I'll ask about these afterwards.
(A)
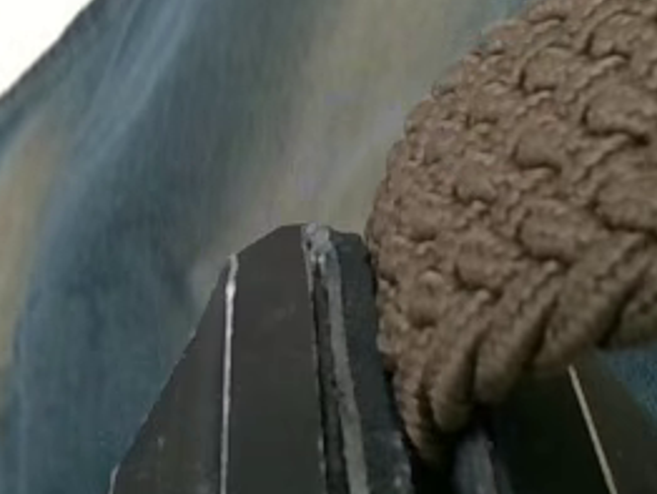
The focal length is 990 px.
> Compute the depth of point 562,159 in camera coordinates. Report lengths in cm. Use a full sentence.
The estimated depth of point 562,159 from the camera is 6.1 cm.
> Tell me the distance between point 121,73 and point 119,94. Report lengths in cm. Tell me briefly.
Going straight from point 121,73 to point 119,94 covers 1.9 cm.
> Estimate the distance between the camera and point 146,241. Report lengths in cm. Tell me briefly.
The z-distance from the camera to point 146,241 is 29.5 cm.
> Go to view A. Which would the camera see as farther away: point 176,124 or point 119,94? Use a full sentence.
Ranking point 176,124 and point 119,94 by depth, the farther comes out as point 119,94.
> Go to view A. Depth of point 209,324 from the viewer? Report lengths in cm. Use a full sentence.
From where the picture was taken, point 209,324 is about 7.2 cm away.
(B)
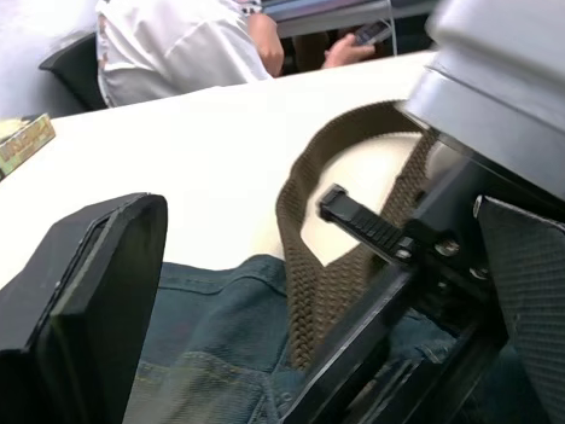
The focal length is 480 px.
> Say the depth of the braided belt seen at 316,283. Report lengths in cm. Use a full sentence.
The camera's distance to the braided belt seen at 316,283 comes out to 26.0 cm.
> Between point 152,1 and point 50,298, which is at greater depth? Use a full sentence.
From the camera's viewpoint, the farther of point 152,1 and point 50,298 is point 152,1.
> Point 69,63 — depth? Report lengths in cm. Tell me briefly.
Point 69,63 appears at a camera distance of 84.1 cm.
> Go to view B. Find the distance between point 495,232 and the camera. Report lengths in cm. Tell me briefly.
The camera's distance to point 495,232 comes out to 8.6 cm.
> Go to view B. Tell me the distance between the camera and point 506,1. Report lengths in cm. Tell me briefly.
The z-distance from the camera to point 506,1 is 9.0 cm.
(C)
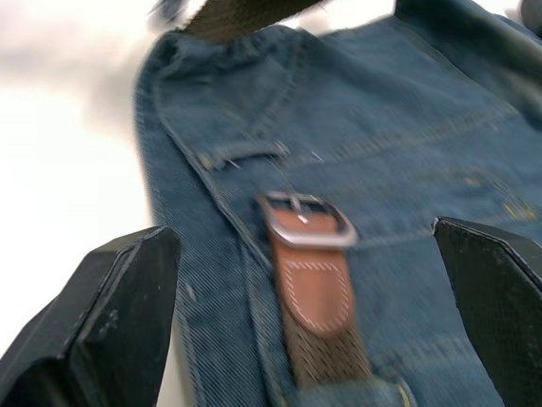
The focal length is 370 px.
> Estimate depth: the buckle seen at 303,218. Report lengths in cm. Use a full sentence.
From the lens, the buckle seen at 303,218 is about 17.7 cm away.
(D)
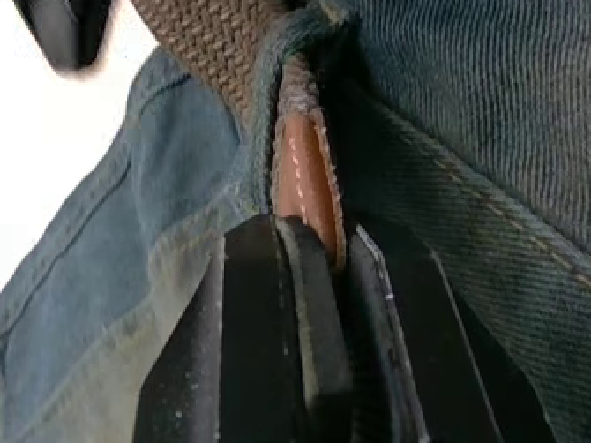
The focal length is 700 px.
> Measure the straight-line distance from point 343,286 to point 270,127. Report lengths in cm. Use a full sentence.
Measured in 3D, the distance from point 343,286 to point 270,127 is 4.5 cm.
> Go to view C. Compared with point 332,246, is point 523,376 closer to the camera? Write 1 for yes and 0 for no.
1
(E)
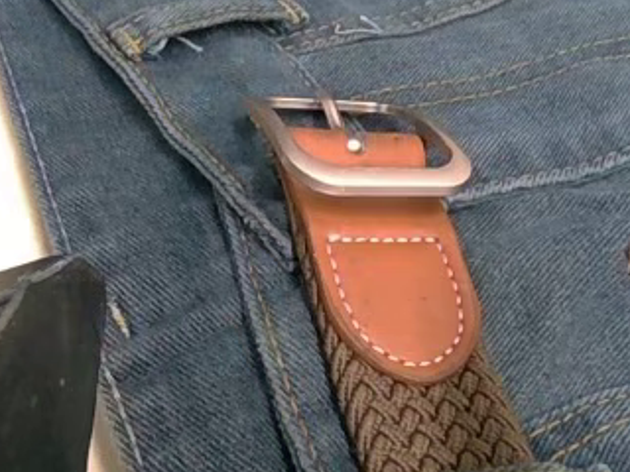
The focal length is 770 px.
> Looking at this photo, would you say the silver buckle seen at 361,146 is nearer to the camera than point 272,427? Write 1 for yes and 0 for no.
0
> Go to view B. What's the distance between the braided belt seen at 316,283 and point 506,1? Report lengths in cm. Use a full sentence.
The direct distance between the braided belt seen at 316,283 and point 506,1 works out to 18.9 cm.
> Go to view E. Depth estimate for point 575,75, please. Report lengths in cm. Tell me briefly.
Point 575,75 appears at a camera distance of 20.5 cm.
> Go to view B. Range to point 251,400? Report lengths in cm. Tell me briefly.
The scene depth at point 251,400 is 21.0 cm.
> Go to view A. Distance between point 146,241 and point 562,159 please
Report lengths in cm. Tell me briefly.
Point 146,241 and point 562,159 sit about 24.4 cm from each other.
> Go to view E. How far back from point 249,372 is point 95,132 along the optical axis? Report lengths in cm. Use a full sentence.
Point 95,132 is farther from the camera than point 249,372 by 3.4 cm.
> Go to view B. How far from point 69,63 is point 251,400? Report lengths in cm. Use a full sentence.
Taking depth into account, point 251,400 and point 69,63 are 80.8 cm apart.
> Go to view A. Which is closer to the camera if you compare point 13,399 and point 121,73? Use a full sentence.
Comparing point 13,399 and point 121,73, the smaller distance from the camera belongs to point 13,399.
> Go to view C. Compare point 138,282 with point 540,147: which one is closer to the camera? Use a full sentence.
Between point 540,147 and point 138,282, the nearer to the camera turns out to be point 138,282.
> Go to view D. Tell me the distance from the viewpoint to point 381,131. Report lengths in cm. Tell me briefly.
The depth of point 381,131 is 13.3 cm.
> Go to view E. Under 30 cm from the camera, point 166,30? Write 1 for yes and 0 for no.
1
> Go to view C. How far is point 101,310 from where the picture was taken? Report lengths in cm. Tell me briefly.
Point 101,310 lies at roughly 6.0 cm from the camera.
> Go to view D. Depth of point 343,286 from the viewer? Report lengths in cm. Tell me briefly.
Point 343,286 is at a depth of 8.2 cm.
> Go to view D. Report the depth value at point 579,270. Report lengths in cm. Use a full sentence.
From where the picture was taken, point 579,270 is about 9.9 cm away.
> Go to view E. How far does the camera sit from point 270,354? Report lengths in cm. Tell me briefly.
The z-distance from the camera to point 270,354 is 14.0 cm.
